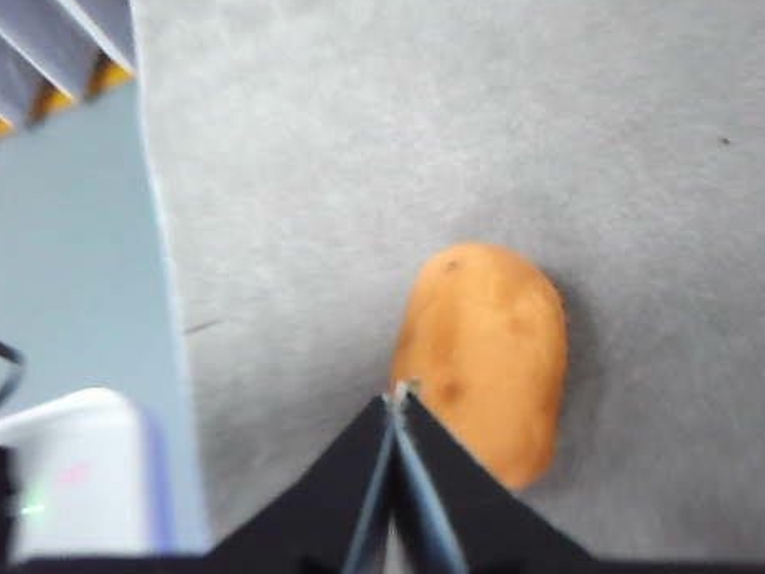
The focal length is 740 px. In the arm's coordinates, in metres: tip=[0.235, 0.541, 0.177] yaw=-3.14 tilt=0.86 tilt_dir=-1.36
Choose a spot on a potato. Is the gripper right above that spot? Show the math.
Potato: pixel (485, 357)
Where the gripper would land: (496, 528)
Offset right in the picture ~ 0.005 m
Offset up in the picture ~ 0.045 m
Picture right, in the arm's axes = (cos(yaw), sin(yaw)) = (cos(-3.14), sin(-3.14)) = (-1.000, -0.002)
Picture up, in the arm's axes = (-sin(yaw), cos(yaw)) = (0.002, -1.000)
Move = offset right * picture right + offset up * picture up = 0.005 * (-1.000, -0.002) + 0.045 * (0.002, -1.000) = (-0.005, -0.045) m
Goal = tip + move = (0.235, 0.541) + (-0.005, -0.045) = (0.230, 0.496) m
Length of the move = sqrt((-0.005)**2 + (-0.045)**2) = 0.045 m
Lined up (within 0.02 m)? 0.045 >= 0.02, so no
